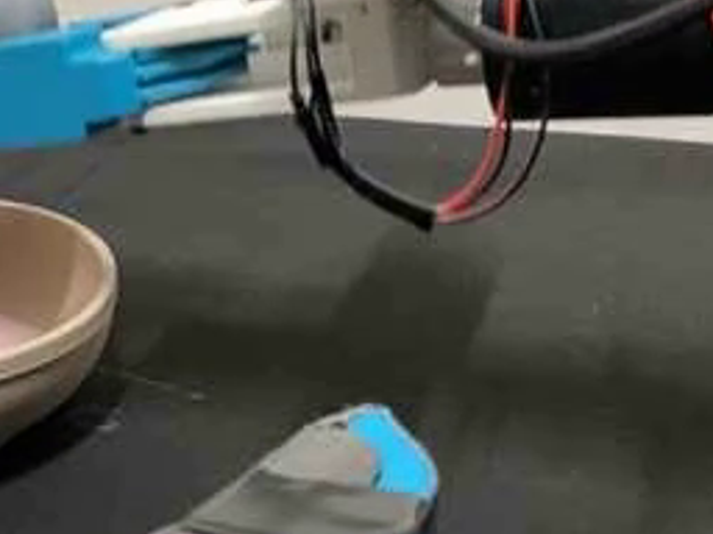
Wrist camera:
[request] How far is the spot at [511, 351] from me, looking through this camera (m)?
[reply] 0.491 m
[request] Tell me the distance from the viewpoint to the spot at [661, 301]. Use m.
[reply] 0.530 m
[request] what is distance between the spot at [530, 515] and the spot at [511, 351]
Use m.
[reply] 0.102 m
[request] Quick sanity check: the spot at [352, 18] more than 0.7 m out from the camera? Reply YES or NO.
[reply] NO
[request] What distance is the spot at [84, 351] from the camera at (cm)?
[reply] 41.8 cm
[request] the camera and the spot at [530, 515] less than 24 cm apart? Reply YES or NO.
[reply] NO
